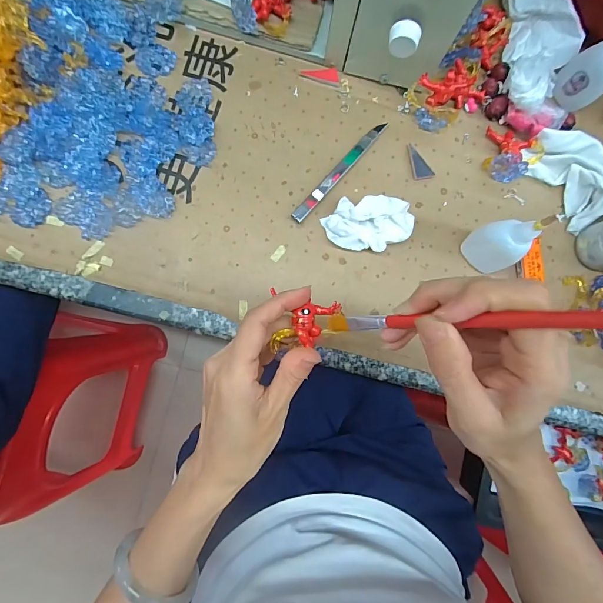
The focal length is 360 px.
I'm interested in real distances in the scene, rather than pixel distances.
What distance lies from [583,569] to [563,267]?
26.2 cm

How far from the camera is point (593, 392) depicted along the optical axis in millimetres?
356

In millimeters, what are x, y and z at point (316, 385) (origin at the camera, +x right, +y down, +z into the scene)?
(19, 105, 447)

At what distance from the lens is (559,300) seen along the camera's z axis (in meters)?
0.36

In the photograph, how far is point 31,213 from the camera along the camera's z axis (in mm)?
334

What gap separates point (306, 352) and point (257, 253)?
0.500ft

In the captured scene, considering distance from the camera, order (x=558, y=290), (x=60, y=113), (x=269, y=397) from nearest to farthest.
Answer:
1. (x=269, y=397)
2. (x=60, y=113)
3. (x=558, y=290)

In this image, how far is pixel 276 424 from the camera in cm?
23.6

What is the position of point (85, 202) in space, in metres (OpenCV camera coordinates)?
(-0.201, -0.092, 0.333)

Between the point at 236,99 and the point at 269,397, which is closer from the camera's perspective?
the point at 269,397

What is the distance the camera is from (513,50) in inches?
14.61

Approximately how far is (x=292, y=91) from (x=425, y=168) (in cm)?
15.7

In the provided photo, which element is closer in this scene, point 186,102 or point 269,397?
point 269,397

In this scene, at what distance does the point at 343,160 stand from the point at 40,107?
283 mm

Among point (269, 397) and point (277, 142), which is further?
point (277, 142)

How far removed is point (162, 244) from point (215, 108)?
148 millimetres

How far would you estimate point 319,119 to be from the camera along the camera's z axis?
0.37 m

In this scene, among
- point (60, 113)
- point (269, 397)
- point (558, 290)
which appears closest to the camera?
point (269, 397)

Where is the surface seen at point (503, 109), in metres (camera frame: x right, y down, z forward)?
(0.207, -0.197, 0.364)

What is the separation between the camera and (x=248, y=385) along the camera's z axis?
0.22 meters

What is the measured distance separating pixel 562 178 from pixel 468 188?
10.0 centimetres

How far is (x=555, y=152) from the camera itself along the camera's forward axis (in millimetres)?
369

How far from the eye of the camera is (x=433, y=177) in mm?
367
